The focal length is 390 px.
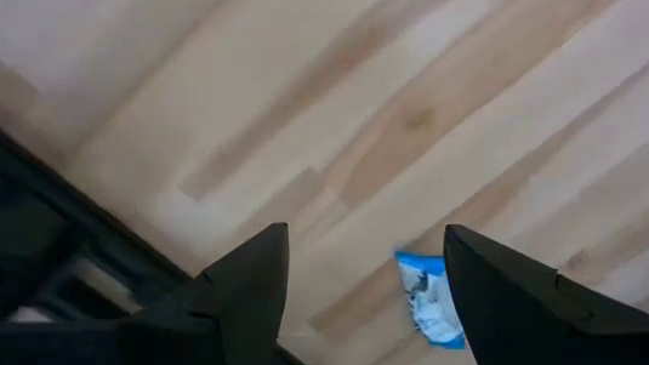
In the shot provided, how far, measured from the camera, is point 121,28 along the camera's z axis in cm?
20.7

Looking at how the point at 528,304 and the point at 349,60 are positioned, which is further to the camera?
the point at 349,60

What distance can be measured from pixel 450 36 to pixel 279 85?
0.327ft

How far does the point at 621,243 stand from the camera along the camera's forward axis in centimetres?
27.7

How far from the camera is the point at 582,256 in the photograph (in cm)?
28.1

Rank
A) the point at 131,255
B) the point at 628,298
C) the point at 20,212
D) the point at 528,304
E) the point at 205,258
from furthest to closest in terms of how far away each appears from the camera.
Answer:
the point at 628,298 > the point at 205,258 > the point at 131,255 > the point at 20,212 > the point at 528,304

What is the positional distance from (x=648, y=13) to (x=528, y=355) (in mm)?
243

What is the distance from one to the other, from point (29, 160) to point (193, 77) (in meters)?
0.107

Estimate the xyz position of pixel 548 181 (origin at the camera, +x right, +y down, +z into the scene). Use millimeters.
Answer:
(148, -1, 255)

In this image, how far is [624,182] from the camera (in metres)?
0.258

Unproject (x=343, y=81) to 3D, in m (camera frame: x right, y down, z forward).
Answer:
(0.011, -0.058, 0.223)

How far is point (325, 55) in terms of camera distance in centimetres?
21.7

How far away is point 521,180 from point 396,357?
167 mm

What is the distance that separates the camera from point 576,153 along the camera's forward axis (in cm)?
24.8

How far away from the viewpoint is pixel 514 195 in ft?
0.846

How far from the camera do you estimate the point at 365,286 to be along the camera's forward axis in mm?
282

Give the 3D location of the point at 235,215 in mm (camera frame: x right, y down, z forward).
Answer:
(-57, 21, 254)

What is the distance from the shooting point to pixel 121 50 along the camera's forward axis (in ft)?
0.693

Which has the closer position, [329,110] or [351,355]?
[329,110]

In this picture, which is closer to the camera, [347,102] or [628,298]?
[347,102]

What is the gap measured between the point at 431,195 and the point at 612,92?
0.125 metres

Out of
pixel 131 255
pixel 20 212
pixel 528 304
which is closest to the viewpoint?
pixel 528 304

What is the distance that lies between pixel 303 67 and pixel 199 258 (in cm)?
14.4
